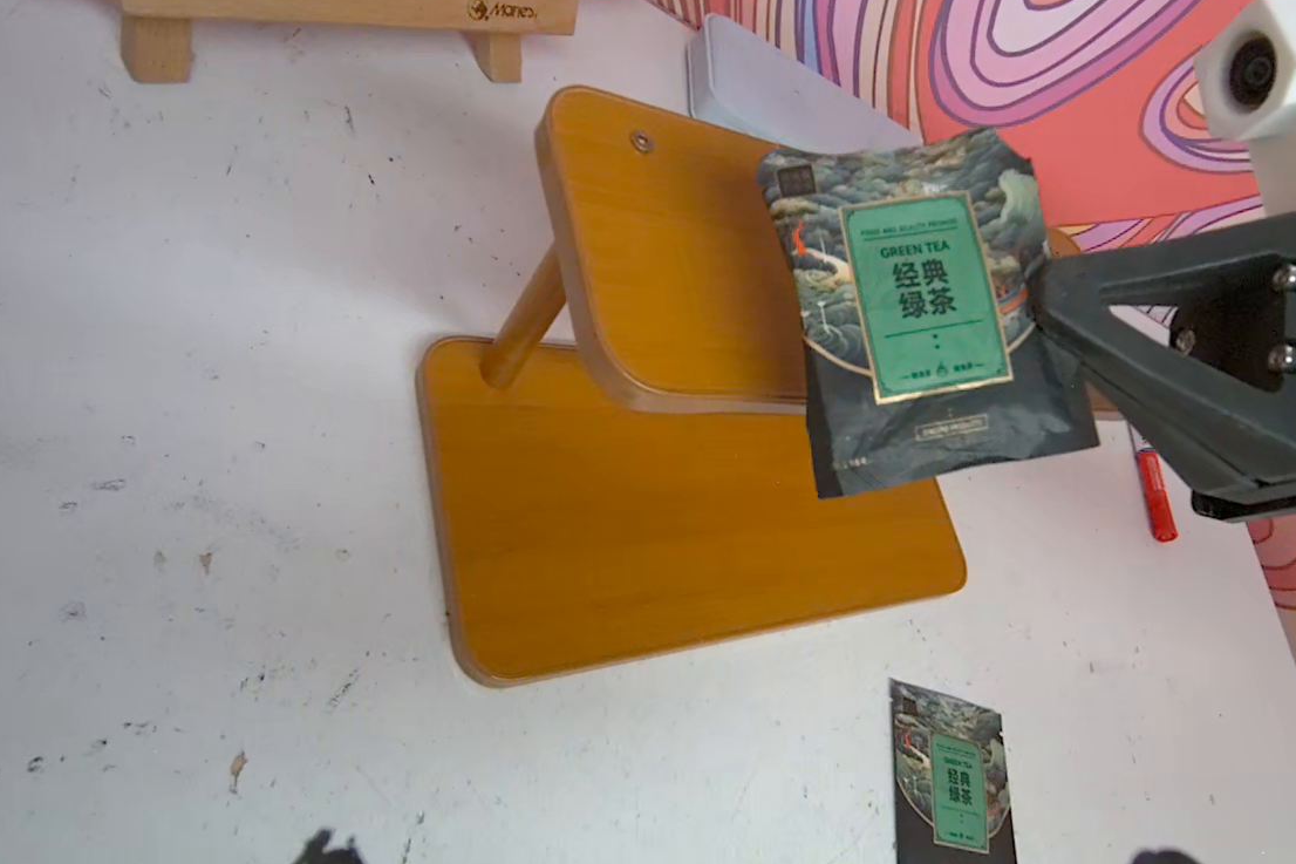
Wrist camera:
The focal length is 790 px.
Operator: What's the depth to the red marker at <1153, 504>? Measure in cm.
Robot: Close to 64.4 cm.
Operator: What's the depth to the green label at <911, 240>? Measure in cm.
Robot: Close to 20.7 cm.
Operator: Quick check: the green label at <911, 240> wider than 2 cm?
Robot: Yes
